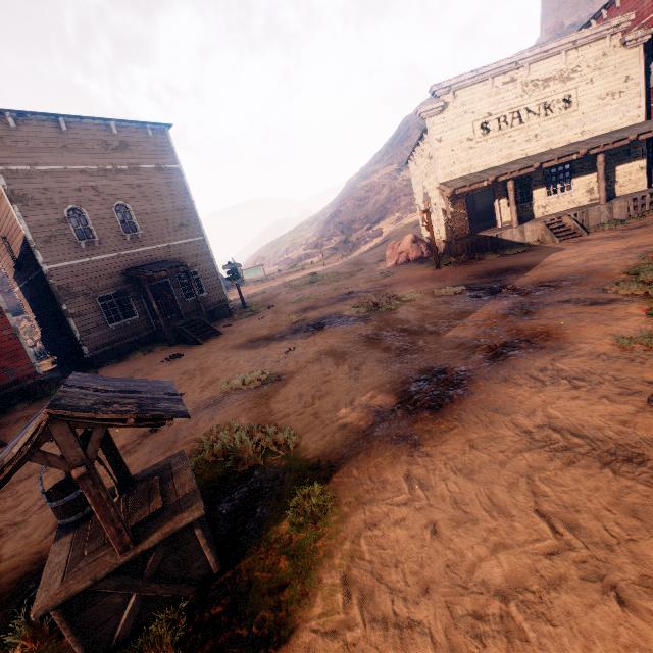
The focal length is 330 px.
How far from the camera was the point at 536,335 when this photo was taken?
682 cm

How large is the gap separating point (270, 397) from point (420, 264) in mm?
15701

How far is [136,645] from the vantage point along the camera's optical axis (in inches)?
114

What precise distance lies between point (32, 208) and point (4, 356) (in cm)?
617

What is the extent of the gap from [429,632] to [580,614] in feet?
3.58

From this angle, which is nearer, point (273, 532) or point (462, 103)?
point (273, 532)

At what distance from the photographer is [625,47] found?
15.5 m

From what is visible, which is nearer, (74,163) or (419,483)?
(419,483)

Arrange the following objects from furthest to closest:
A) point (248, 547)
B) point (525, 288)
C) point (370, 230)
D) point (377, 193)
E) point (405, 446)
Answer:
point (377, 193), point (370, 230), point (525, 288), point (405, 446), point (248, 547)

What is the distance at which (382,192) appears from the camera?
52.5 meters

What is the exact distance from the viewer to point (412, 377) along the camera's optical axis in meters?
6.57

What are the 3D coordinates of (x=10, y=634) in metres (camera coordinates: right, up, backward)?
(-3.18, -3.10, -3.29)

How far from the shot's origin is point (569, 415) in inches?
170

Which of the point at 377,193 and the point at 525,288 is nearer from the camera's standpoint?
the point at 525,288

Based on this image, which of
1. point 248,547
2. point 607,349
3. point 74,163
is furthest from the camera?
point 74,163

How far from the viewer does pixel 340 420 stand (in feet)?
18.7

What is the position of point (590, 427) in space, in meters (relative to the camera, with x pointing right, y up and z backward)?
(3.26, -1.24, -4.04)

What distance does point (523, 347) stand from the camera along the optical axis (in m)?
6.47

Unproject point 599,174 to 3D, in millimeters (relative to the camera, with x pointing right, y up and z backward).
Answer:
(13107, 7276, -15680)

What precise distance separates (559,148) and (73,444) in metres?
22.2

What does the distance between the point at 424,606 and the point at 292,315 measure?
1347 centimetres

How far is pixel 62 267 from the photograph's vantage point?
1425cm

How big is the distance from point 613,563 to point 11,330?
58.0 feet
